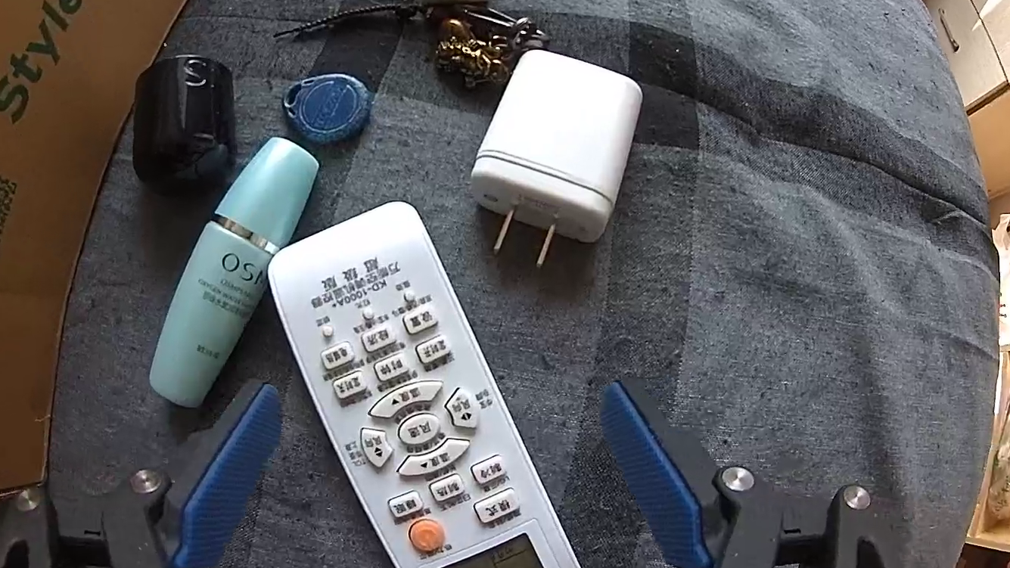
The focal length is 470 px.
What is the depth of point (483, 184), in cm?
13.0
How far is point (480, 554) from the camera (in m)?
0.109
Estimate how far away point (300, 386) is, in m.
0.130
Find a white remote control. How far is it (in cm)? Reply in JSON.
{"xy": [424, 414], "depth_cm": 11.5}
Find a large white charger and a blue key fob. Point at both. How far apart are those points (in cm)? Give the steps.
Large white charger: pixel (557, 145), depth ~ 12.5 cm
Blue key fob: pixel (330, 105), depth ~ 14.8 cm
Offset in the image plane ~ 7.3 cm
Depth offset = 14.8 - 12.5 = 2.3 cm
Straight-line distance = sqrt(offset in the image plane**2 + depth offset**2) = sqrt(7.3**2 + 2.3**2) = 7.7 cm
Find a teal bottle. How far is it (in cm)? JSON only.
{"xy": [235, 270], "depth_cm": 12.3}
